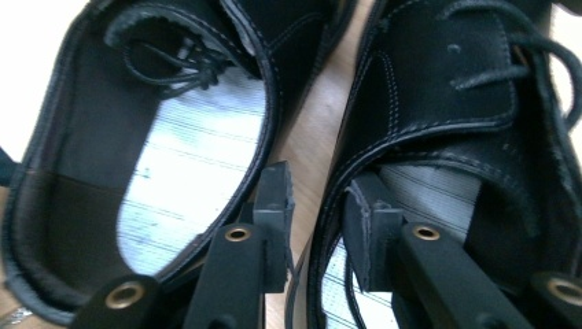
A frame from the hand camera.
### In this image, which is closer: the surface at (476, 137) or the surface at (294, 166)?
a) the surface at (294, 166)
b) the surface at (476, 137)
b) the surface at (476, 137)

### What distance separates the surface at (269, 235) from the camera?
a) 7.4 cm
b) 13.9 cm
a) 7.4 cm

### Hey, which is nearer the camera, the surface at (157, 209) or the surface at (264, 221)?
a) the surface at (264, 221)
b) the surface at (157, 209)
a) the surface at (264, 221)

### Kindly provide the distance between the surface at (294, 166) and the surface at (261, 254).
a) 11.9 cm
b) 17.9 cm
a) 11.9 cm

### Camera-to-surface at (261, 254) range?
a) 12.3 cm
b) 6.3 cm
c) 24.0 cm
b) 6.3 cm

